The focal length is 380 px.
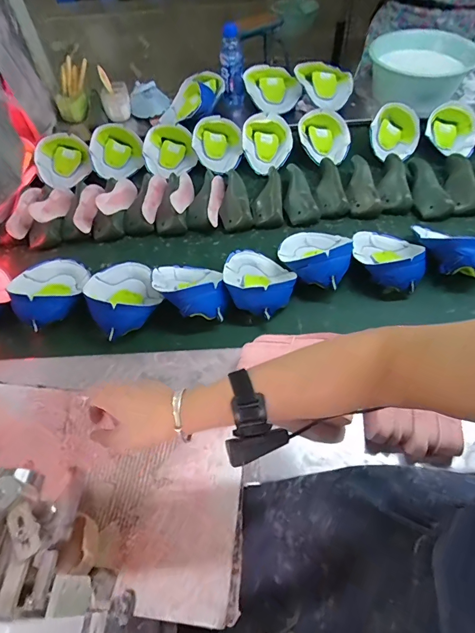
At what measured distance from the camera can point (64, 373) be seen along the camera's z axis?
0.700 metres

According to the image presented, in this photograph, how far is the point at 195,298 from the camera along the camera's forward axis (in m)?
0.729

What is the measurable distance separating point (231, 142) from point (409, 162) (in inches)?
19.66

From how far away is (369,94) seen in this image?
48.16 inches

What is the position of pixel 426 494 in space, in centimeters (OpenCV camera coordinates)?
(22.7, 21.4, 45.9)

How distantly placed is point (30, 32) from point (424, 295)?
4.231 ft

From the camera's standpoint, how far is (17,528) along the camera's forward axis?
358 millimetres

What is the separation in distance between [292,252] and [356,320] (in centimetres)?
21.9

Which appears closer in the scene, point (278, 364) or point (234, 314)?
point (278, 364)

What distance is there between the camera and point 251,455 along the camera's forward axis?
0.427 meters

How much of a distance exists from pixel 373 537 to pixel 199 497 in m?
0.245

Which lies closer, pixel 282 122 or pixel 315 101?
pixel 282 122

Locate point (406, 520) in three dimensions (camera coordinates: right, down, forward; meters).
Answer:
(0.194, 0.234, 0.438)

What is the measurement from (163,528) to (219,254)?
1.948 feet

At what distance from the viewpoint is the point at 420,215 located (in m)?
0.945

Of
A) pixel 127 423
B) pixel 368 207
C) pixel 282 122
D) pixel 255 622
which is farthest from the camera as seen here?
pixel 282 122

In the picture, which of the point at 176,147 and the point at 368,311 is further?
the point at 176,147

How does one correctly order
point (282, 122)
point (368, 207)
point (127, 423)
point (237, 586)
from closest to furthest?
point (127, 423)
point (237, 586)
point (368, 207)
point (282, 122)

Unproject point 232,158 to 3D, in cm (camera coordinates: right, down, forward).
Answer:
(-1.6, -45.4, 109.6)

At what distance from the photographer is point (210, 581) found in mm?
500

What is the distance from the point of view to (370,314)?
80.0 centimetres

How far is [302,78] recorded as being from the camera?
1241 millimetres

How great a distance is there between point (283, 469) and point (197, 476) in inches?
5.30
